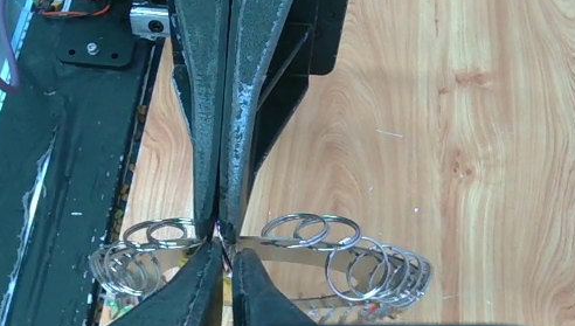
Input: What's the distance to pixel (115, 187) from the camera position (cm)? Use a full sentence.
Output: The camera sees pixel (115, 187) at a depth of 41.2 cm.
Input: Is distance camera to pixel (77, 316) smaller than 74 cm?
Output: Yes
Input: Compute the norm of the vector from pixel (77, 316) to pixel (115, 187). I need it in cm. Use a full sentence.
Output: Measured point to point, pixel (77, 316) and pixel (115, 187) are 10.8 cm apart.
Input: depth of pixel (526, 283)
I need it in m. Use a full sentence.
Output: The depth of pixel (526, 283) is 0.401 m.
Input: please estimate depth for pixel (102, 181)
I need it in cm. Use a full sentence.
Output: The camera sees pixel (102, 181) at a depth of 41.2 cm.
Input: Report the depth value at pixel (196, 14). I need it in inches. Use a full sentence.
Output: From the viewpoint of this photo, pixel (196, 14) is 5.3 in away.
